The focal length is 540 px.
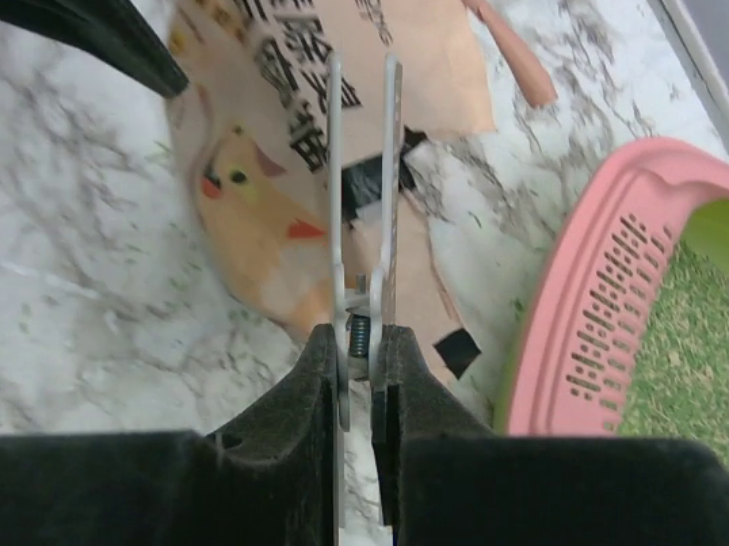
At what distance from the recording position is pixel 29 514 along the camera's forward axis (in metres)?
0.03

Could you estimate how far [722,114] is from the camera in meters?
0.48

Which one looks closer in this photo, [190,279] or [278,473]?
[278,473]

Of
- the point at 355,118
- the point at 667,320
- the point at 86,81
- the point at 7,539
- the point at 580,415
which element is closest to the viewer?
the point at 7,539

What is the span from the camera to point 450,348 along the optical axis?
9.71 inches

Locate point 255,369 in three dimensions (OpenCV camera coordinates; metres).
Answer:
(-0.072, 0.064, 0.358)

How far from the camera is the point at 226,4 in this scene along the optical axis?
23.4 centimetres

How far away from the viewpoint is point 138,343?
1.141 feet

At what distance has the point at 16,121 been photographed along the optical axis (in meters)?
0.36

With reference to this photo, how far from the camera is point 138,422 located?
34.0 cm

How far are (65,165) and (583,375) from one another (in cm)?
35.4

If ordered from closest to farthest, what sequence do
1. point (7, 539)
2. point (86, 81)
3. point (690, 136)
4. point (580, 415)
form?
1. point (7, 539)
2. point (580, 415)
3. point (86, 81)
4. point (690, 136)

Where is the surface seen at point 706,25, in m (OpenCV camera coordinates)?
(0.325, -0.236, 0.485)

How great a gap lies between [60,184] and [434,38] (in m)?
0.26

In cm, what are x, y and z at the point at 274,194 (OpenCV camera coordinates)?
(-4.3, -3.8, 25.8)

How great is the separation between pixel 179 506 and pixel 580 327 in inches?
11.99

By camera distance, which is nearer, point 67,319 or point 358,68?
point 358,68

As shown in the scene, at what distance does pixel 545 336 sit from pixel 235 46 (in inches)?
8.82

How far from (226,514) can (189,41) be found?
0.869 ft

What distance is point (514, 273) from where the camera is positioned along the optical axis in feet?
1.33

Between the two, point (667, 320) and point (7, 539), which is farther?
point (667, 320)

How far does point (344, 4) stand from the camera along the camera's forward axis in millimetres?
237

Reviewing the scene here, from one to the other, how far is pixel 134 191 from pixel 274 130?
170 mm
